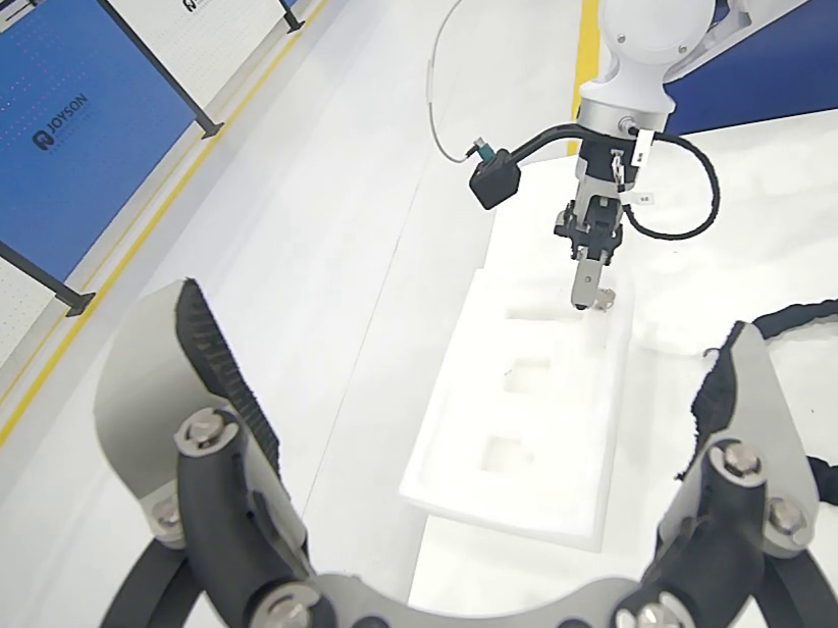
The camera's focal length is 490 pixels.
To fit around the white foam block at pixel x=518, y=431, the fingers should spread 20 cm.
